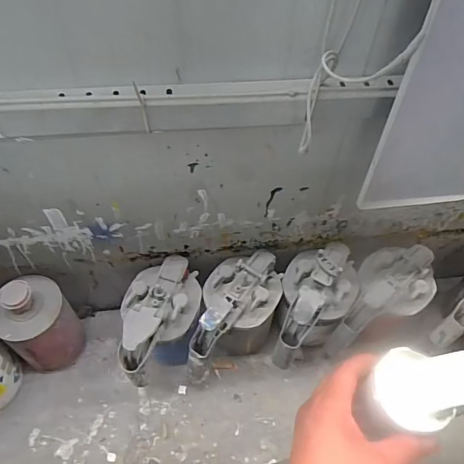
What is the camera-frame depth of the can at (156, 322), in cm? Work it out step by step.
Opposite edges: (197, 271), (120, 366)
True span parallel to the image plane ≈ 18.5 cm
Apparent span = √((197 − 120)² + (366 − 271)²) = 122 px
Focal length ≈ 420 px
Depth = focal length × true span / apparent span = 420 × 18.5 / 122 = 63.7 cm
